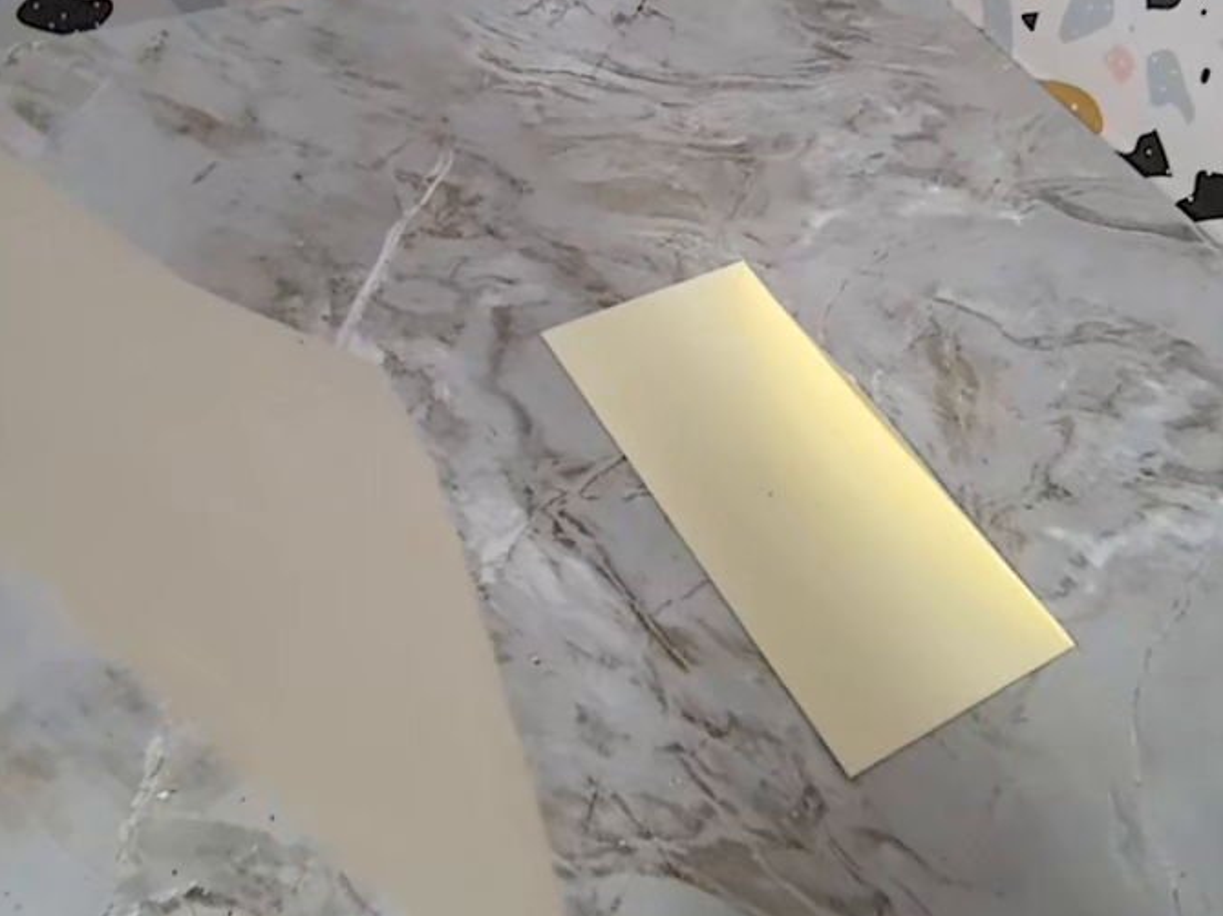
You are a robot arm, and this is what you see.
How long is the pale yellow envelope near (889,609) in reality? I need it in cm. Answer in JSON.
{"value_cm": 21.5}
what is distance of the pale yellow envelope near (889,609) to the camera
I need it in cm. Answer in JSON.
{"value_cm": 46.4}
